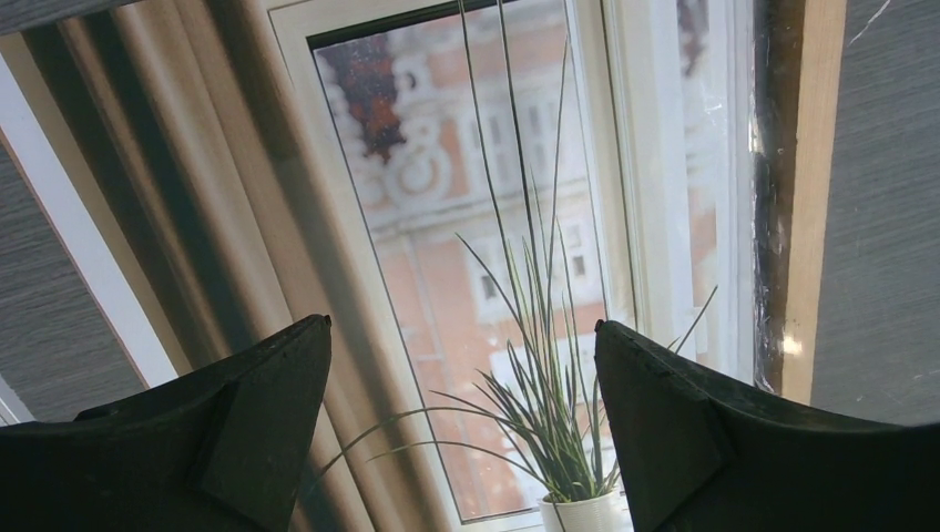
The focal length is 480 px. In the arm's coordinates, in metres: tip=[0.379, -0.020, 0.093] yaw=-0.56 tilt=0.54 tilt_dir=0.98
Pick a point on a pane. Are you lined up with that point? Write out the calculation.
Pane: at (406, 146)
Going straight down, the gripper lands at: (461, 257)
Offset right in the image ≈ -0.022 m
Offset up in the image ≈ 0.049 m
Image right, in the arm's axes = (cos(yaw), sin(yaw)) = (cos(-0.56), sin(-0.56)) = (0.847, -0.531)
Image up, in the arm's axes = (-sin(yaw), cos(yaw)) = (0.531, 0.847)
Move = offset right × image right + offset up × image up = -0.022 × (0.847, -0.531) + 0.049 × (0.531, 0.847) = (0.007, 0.053) m
Target = tip + move = (0.379, -0.020) + (0.007, 0.053) = (0.386, 0.033) m
Length of the move = √(0.007² + 0.053²) = 0.053 m
Lined up (within 0.02 m)? 0.053 ≥ 0.02, so no
